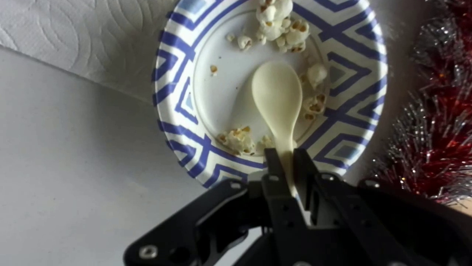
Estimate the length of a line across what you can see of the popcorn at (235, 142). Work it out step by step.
Actual span ≈ 1.8 cm
Edge pixels: (232, 130), (239, 154)
Span in the image = √((239 − 232)² + (154 − 130)²) = 25 px
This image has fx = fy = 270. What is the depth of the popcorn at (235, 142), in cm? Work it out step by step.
Distance from the camera = focal length × actual span / span in the image = 270 × 1.8 / 25 = 19.4 cm
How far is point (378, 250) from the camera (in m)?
0.07
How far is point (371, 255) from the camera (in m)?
0.07
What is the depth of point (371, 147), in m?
0.24
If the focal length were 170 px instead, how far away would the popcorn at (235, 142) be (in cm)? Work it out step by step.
Distance from the camera = focal length × actual span / span in the image = 170 × 1.8 / 25 = 12.2 cm
